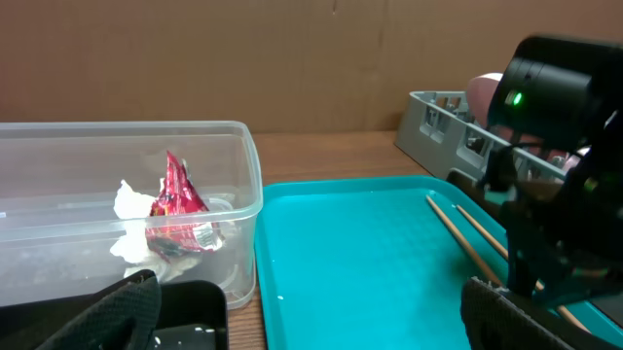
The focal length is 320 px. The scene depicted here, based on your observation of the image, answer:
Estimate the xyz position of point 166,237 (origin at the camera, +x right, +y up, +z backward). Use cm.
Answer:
(-10.1, -4.3, -21.9)

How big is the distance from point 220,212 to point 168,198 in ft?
0.34

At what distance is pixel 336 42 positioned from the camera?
56.2 cm

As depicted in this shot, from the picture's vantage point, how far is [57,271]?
211mm

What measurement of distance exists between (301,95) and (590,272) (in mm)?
490

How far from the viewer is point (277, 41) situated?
1.758ft

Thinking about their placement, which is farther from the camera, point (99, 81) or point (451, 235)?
point (99, 81)

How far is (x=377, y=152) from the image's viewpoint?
591mm

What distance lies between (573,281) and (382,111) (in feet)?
1.62

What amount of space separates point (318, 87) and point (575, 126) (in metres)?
0.46

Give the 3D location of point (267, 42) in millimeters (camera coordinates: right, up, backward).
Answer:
(-77, 227, -532)

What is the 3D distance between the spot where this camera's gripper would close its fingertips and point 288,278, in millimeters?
225

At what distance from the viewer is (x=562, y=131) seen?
0.611 feet

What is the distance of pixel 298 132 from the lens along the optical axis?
0.64 meters

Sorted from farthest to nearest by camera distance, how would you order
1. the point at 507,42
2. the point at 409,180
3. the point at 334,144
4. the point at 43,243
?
the point at 507,42 > the point at 334,144 > the point at 409,180 > the point at 43,243

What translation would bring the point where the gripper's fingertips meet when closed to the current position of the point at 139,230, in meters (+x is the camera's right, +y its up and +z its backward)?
(-0.112, -0.002, -0.110)

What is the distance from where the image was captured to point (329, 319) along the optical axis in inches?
10.77

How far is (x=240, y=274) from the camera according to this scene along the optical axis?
0.852 feet

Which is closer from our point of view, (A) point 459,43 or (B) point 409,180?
(B) point 409,180

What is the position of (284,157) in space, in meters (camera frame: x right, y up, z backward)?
(-0.048, 0.033, -0.540)

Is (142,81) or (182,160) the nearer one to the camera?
(182,160)

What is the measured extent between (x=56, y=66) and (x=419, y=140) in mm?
597

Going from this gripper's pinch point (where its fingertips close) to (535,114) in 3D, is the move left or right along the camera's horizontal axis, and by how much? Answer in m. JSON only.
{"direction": "right", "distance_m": 0.137}

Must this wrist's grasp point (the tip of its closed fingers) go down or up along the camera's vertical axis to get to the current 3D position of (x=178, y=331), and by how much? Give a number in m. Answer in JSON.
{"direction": "down", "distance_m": 0.090}

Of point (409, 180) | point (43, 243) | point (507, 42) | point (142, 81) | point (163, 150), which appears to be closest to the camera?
point (43, 243)

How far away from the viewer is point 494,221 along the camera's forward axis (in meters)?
0.40

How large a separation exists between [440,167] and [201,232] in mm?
416
